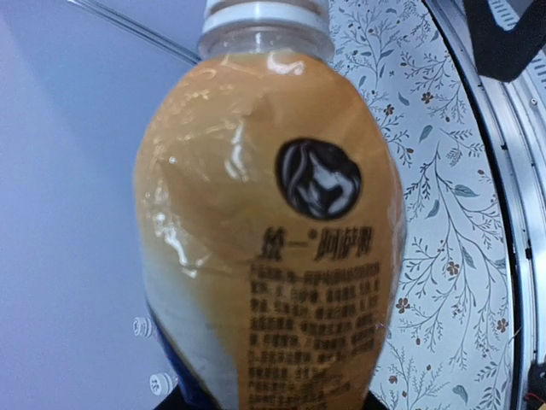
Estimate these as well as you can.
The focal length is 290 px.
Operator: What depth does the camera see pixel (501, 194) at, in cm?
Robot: About 26.7 centimetres
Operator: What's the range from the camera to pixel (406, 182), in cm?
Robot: About 35.8 centimetres
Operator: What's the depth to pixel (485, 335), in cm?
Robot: About 23.9 centimetres
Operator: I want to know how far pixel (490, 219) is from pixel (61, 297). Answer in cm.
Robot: About 77.9 centimetres
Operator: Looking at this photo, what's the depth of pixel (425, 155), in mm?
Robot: About 346 millimetres
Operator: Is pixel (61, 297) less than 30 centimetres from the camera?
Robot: Nope
